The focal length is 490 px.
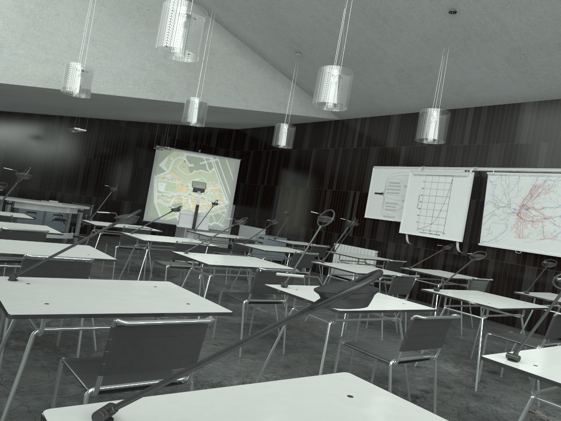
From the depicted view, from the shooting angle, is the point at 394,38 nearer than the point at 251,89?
Yes

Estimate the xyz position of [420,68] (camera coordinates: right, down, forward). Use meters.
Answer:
(2.12, -2.16, 7.38)

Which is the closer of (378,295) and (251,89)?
(378,295)

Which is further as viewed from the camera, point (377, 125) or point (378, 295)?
point (377, 125)

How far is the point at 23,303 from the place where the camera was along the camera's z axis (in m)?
1.81

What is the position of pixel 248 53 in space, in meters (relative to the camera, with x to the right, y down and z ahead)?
(-0.59, -2.84, 8.80)

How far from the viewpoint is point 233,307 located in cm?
548

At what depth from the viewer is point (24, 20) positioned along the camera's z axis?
663 centimetres

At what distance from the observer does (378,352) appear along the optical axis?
2.82 m

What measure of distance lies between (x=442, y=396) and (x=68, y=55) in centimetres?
653

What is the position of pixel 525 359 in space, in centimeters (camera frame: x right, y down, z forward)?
(104, 64, 208)

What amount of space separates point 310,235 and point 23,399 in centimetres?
818

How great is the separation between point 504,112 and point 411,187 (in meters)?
1.83

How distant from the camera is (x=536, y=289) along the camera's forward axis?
21.9 ft

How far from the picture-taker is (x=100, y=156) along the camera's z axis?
11263 mm

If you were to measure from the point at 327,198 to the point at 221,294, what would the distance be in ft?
20.8

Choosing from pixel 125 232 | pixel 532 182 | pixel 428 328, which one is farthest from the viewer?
pixel 532 182

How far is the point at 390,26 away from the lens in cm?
671

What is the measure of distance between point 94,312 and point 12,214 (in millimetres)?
4784

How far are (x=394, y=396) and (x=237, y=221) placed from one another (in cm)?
308

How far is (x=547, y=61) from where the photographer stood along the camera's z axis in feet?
20.2

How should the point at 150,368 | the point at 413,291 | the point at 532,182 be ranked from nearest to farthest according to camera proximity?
the point at 150,368 < the point at 532,182 < the point at 413,291

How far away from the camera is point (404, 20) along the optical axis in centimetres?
649
